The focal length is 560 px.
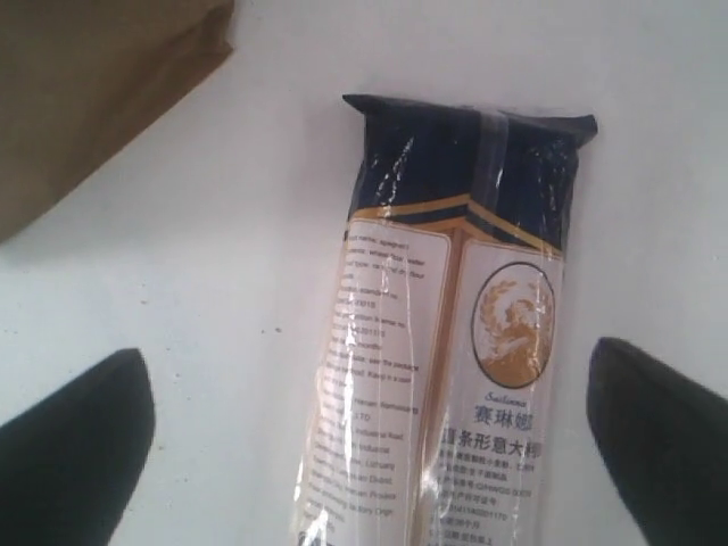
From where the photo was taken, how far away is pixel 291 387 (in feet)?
0.730

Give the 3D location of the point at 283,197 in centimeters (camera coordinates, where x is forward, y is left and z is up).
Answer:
(23.5, 3.3, 2.2)

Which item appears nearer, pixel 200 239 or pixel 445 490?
pixel 445 490

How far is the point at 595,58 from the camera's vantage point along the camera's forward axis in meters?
0.244

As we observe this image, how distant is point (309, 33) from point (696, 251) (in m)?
0.186

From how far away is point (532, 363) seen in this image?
7.74 inches

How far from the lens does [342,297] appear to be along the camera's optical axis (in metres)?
0.197

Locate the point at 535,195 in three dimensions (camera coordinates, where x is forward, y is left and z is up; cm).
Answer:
(20.4, -6.2, 2.0)

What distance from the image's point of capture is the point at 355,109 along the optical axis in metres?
0.241

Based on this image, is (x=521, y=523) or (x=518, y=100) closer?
(x=521, y=523)

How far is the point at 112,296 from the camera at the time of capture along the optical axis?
228mm

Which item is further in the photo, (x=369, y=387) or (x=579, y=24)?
(x=579, y=24)

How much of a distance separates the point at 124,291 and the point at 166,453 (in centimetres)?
6.6

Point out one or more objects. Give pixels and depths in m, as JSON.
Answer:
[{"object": "long packet", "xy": [455, 342], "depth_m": 0.192}]

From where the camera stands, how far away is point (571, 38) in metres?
0.246

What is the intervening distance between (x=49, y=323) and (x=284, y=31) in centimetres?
15.6

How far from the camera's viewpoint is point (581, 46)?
0.245 m

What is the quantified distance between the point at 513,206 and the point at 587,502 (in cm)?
11.7
